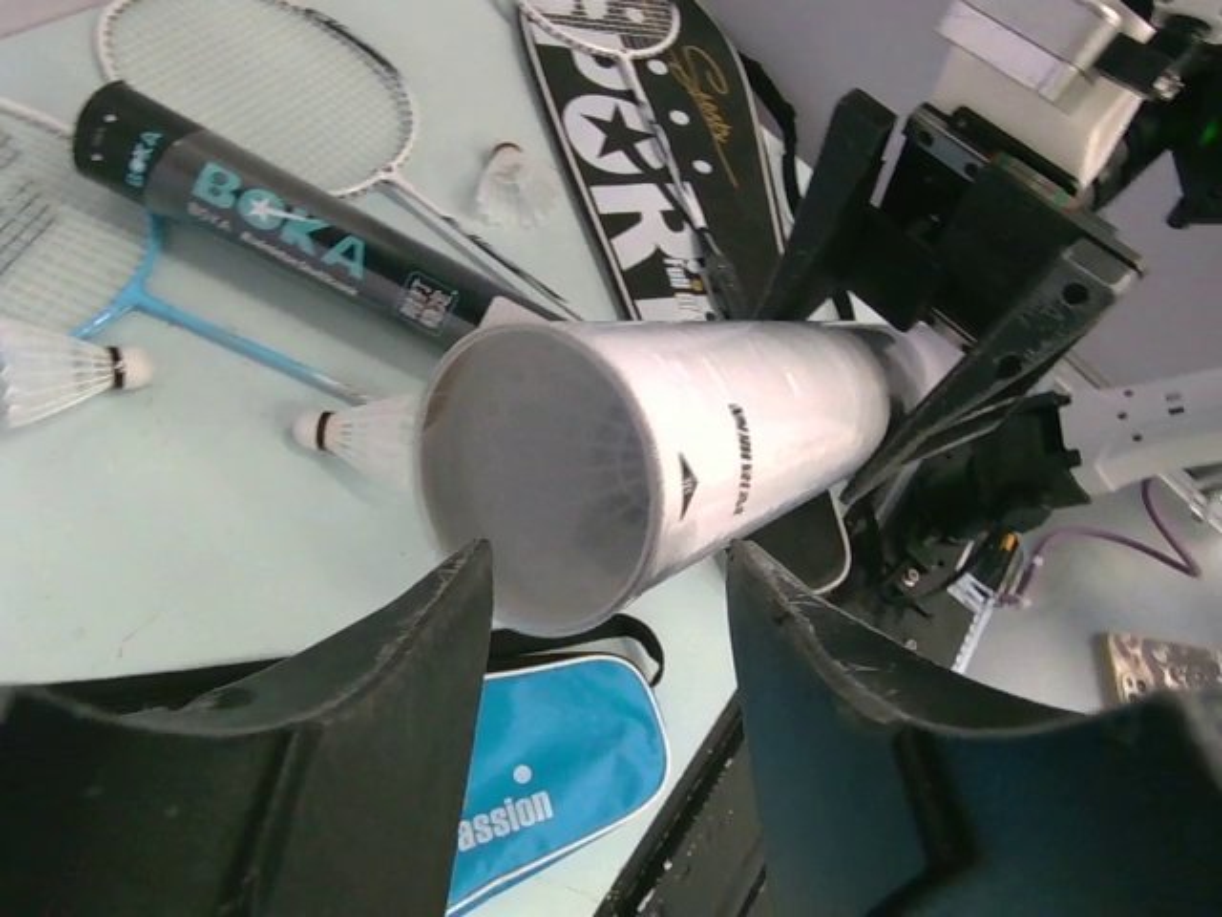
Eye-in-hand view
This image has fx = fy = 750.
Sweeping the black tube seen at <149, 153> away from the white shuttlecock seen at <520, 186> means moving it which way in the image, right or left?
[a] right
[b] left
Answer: b
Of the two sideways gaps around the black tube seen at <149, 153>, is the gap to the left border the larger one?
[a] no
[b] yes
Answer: a
